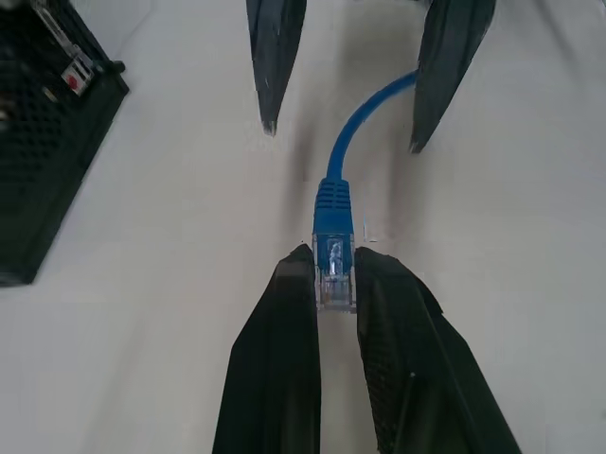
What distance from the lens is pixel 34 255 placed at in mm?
209

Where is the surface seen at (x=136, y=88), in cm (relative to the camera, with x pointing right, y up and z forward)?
(-14.0, 11.9, 31.0)

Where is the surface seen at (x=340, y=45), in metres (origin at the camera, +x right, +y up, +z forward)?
(0.026, 0.130, 0.260)

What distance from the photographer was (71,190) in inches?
9.45

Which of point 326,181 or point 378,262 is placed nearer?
point 378,262

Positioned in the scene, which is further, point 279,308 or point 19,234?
point 19,234

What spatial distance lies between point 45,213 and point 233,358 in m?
0.21

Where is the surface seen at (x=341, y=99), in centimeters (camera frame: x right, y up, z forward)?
(2.3, 8.0, 22.7)

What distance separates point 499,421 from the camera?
5.6 centimetres

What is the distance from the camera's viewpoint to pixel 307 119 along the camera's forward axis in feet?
0.74

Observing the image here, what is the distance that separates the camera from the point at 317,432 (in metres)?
0.06

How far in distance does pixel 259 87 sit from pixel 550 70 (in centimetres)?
18.3

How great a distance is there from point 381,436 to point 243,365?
0.103 ft

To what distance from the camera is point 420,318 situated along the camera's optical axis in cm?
6.8

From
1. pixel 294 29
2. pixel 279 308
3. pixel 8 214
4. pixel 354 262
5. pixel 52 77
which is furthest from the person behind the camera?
pixel 52 77

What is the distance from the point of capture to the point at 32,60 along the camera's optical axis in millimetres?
226

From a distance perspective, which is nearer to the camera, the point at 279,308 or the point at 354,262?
the point at 279,308

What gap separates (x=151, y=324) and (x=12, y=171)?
4.89 inches

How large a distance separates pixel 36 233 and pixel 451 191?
226 mm

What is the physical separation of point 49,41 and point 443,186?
26.2 cm

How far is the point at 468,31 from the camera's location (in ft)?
0.32

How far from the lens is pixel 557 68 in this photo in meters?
0.20

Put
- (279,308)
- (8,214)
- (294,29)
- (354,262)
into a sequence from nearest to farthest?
(279,308) → (354,262) → (294,29) → (8,214)
